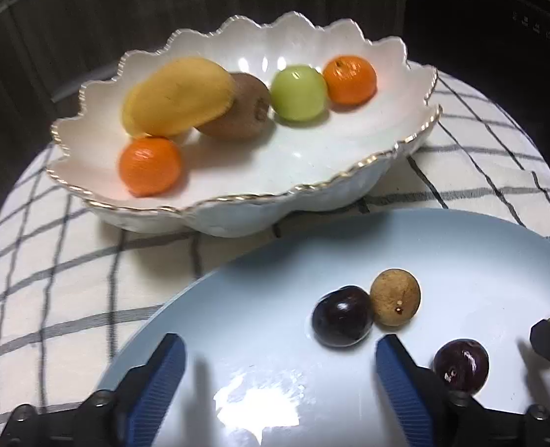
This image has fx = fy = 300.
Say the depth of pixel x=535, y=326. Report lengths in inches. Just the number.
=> 4.2
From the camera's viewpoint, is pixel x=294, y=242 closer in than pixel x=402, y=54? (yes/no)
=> Yes
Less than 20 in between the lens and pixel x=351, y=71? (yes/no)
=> Yes
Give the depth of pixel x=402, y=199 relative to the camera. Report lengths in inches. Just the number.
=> 7.8
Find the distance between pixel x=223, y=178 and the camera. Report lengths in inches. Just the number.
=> 8.4
